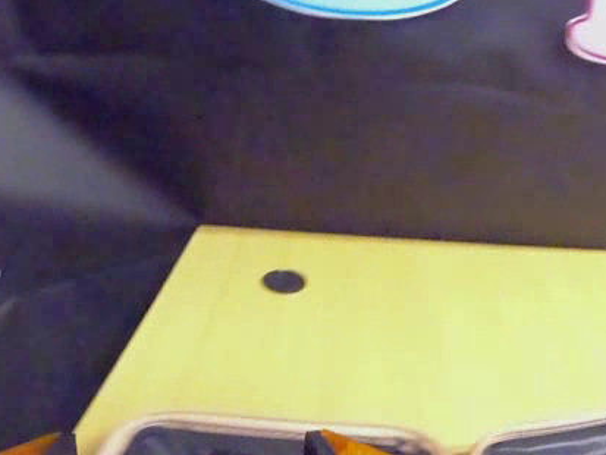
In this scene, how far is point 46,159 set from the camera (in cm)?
51.1

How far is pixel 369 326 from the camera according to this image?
571mm

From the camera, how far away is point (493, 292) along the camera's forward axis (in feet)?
2.10

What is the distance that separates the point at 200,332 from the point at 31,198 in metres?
0.28

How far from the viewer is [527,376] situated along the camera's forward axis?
0.49 metres

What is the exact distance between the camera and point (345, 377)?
49.1 cm

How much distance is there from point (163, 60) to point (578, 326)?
2.160 ft

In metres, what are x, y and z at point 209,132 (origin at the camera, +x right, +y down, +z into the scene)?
(-0.112, -0.132, 0.566)

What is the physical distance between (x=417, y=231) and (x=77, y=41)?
53.3 cm

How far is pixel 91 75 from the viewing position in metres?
0.49

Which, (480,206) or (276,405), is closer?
(276,405)

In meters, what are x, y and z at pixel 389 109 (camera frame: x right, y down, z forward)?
(0.106, -0.156, 0.541)

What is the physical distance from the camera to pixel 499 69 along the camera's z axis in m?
0.50

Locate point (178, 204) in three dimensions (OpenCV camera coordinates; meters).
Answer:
(-0.172, -0.036, 0.645)

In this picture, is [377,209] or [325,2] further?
[377,209]

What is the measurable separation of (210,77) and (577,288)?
2.056 feet

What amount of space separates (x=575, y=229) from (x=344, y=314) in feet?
1.35

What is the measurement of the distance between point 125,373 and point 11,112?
37.0cm

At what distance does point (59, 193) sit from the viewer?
20.94 inches

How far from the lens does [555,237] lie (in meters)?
0.68
